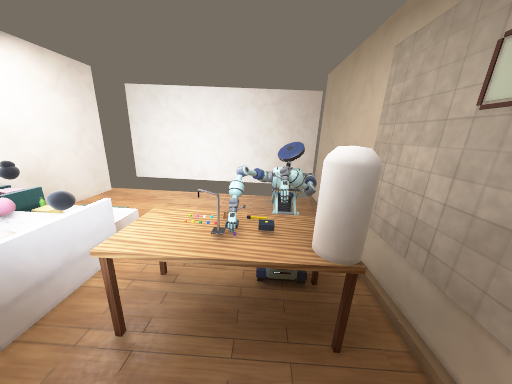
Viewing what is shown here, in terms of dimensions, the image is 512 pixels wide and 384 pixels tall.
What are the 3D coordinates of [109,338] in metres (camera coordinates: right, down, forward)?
(-1.073, 1.073, 1.434)

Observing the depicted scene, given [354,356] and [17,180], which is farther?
[17,180]

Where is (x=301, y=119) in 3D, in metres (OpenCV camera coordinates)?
(1.311, -2.089, 5.642)

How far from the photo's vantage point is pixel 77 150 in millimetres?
3931

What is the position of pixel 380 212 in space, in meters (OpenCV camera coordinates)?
(1.252, 0.206, 1.970)

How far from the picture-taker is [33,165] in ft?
10.47

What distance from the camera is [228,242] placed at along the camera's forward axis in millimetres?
1380

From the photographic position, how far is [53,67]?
3410mm

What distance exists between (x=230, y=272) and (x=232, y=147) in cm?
441.4

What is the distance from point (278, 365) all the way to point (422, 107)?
84.65 inches

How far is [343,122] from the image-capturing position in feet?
10.11

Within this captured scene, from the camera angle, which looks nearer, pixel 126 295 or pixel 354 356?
pixel 354 356

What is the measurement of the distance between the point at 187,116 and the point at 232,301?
5404mm

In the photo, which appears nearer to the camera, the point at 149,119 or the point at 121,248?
the point at 121,248

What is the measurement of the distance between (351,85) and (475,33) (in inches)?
71.80

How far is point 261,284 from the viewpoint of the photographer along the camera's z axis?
2.02 meters

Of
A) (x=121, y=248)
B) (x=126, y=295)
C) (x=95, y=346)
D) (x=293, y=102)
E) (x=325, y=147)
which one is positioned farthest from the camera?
(x=293, y=102)

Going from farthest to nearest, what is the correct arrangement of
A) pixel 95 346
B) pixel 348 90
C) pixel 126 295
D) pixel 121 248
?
pixel 348 90, pixel 126 295, pixel 95 346, pixel 121 248

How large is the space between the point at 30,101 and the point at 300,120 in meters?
5.52

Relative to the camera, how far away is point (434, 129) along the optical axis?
54.92 inches

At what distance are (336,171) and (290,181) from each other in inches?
17.62

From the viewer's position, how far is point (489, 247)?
1.02 m

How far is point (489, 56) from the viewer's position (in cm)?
107.2
